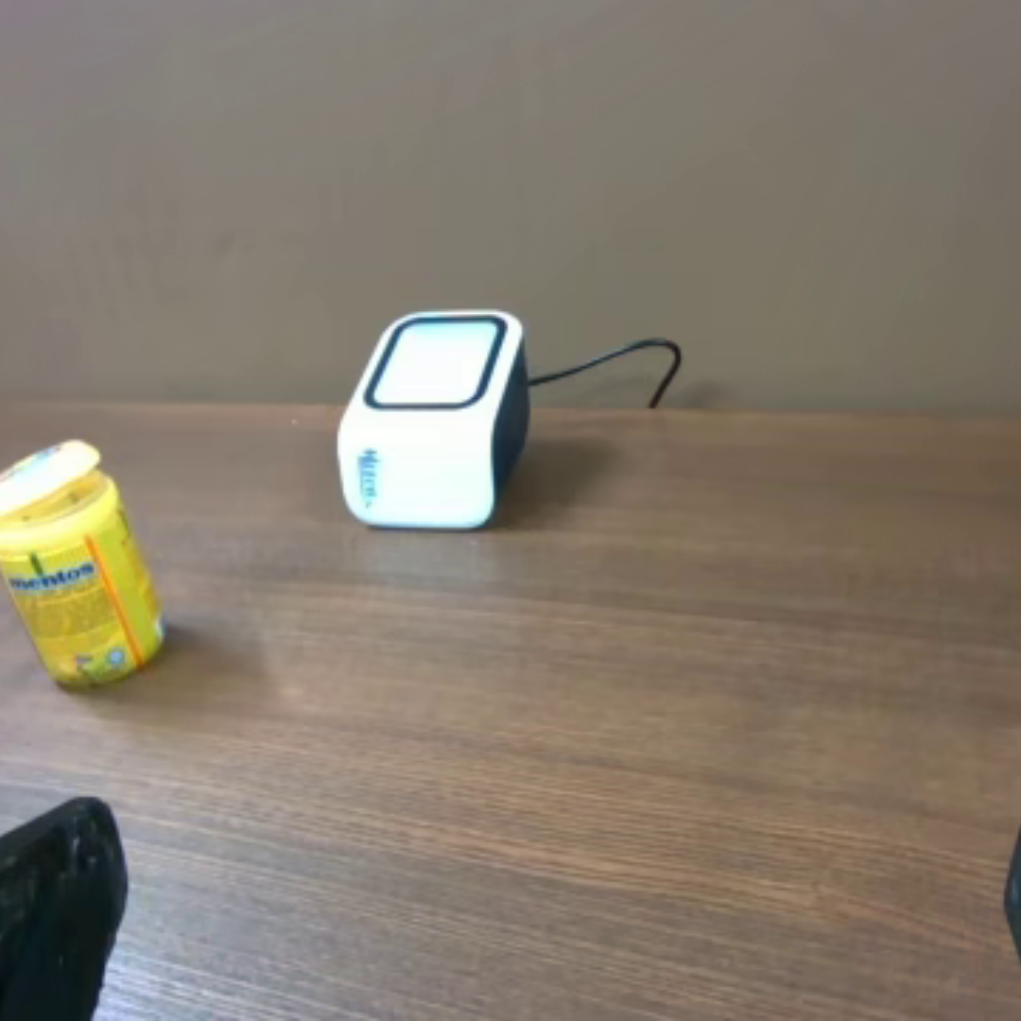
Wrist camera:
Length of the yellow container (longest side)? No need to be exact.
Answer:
Physically, the yellow container is about 0.10 meters in length.
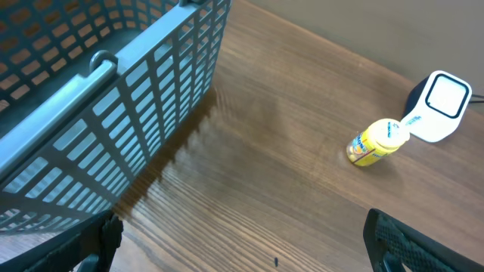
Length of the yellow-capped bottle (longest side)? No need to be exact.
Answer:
Physically, the yellow-capped bottle is about 0.11 meters in length.
